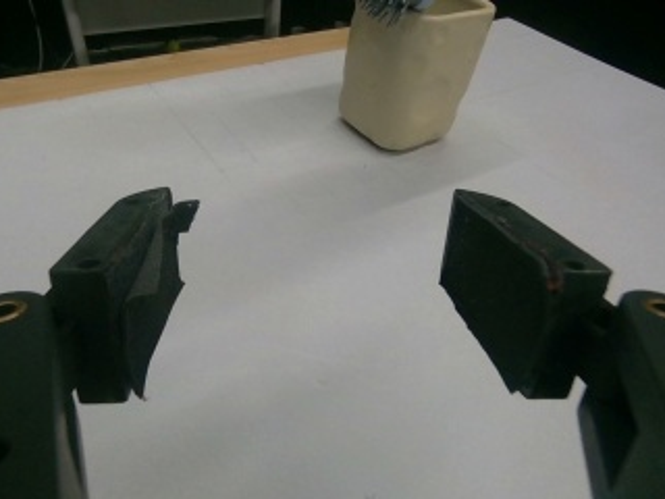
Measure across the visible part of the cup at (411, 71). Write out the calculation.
Real size ~ 9.4 cm
Opposite edges: (346, 63), (468, 79)
Apparent size = sqrt((468 - 346)**2 + (79 - 63)**2) = 123 px
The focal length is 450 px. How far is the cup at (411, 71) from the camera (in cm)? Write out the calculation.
Depth = focal length * real size / apparent size = 450 * 9.4 / 123 = 34.4 cm
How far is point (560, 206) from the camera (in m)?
0.343
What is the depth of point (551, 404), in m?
0.226
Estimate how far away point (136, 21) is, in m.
1.575
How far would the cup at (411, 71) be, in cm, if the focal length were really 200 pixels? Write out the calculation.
Depth = focal length * real size / apparent size = 200 * 9.4 / 123 = 15.3 cm
